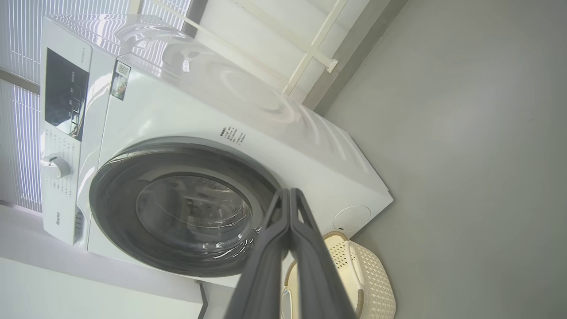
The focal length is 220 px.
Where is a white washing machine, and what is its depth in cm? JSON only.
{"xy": [176, 142], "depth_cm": 43.6}
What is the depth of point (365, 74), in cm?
108.5
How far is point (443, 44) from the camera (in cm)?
70.0
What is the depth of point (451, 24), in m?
0.702
